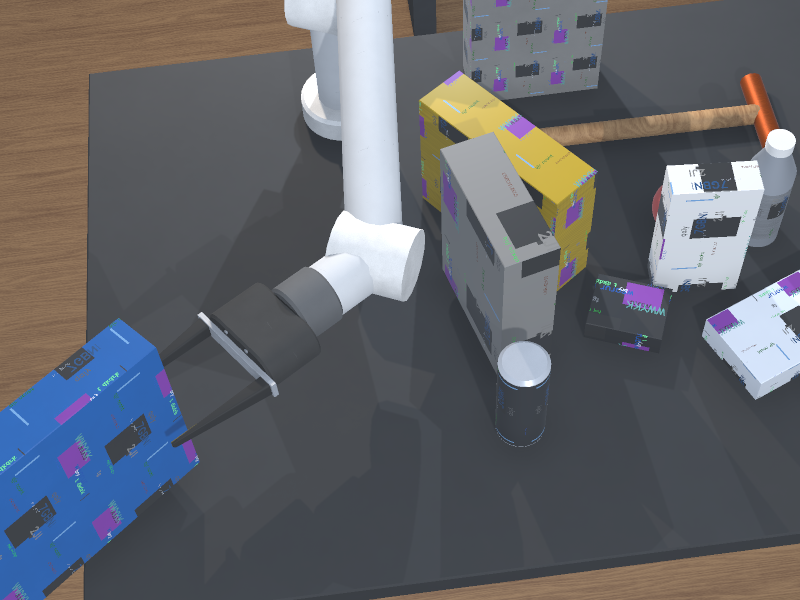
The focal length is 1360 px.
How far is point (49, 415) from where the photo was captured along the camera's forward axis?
1.221 meters

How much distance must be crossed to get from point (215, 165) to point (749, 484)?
0.739 m

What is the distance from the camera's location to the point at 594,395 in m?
1.469

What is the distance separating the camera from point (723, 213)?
1.420 m

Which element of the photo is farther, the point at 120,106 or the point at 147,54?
the point at 147,54

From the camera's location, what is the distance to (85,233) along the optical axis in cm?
271.0

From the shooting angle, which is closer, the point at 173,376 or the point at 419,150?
the point at 173,376

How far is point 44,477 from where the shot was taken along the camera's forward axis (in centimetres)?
123.4

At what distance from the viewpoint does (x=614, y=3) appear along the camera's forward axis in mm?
3012

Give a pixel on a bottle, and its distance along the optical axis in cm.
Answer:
[775,185], 147.7 cm

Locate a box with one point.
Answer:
(704, 225)

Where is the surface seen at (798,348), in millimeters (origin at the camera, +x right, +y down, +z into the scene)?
(426, 52, 1451)

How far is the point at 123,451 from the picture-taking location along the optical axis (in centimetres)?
130.5

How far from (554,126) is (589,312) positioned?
29.9cm

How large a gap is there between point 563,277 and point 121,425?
0.534 meters

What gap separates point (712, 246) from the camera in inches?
57.82

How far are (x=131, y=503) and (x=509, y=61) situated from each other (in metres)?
0.704

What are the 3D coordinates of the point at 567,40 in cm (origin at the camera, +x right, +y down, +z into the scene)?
(20.2, -31.4, 163.9)

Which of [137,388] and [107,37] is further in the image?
[107,37]
